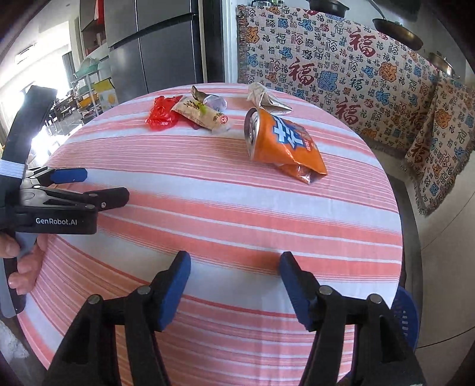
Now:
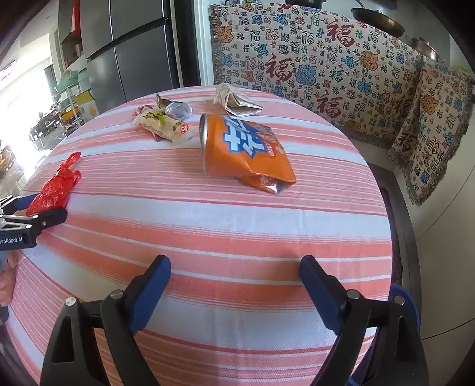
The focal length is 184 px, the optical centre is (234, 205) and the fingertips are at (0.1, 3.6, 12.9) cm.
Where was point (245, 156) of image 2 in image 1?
[289, 148]
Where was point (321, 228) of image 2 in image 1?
[345, 215]
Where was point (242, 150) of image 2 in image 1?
[287, 143]
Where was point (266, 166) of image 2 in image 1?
[305, 159]
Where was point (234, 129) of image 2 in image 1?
[280, 124]
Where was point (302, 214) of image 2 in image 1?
[330, 202]
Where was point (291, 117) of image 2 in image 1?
[315, 120]
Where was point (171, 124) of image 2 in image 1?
[212, 114]
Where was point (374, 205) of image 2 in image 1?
[387, 202]
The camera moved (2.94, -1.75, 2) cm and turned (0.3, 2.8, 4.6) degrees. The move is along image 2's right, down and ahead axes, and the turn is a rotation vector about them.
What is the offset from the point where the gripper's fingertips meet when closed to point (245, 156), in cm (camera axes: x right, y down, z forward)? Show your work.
Same point in image 1: (289, 148)
Lens distortion: too large to triangulate
Estimated depth ≈ 13.7 cm
Right of the camera = (x - centre x) · depth / focal length = (245 - 234) · 13.7 / 184 = 0.8 cm
Down from the camera = (y - centre y) · depth / focal length = (156 - 205) · 13.7 / 184 = -3.6 cm
Offset = (right, down, depth) - fingertips = (0.8, -3.6, 13.7) - (0.1, 3.6, 12.9) = (0.7, -7.2, 0.8) cm
Between the fingers? no
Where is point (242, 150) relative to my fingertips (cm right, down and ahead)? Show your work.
Same point in image 1: (287, 143)
Lens distortion: too large to triangulate
Estimated depth ≈ 13.6 cm
Right of the camera = (x - centre x) · depth / focal length = (242 - 234) · 13.6 / 184 = 0.6 cm
Down from the camera = (y - centre y) · depth / focal length = (150 - 205) · 13.6 / 184 = -4.1 cm
Offset = (right, down, depth) - fingertips = (0.6, -4.1, 13.6) - (0.1, 3.6, 12.9) = (0.5, -7.7, 0.7) cm
Between the fingers? no
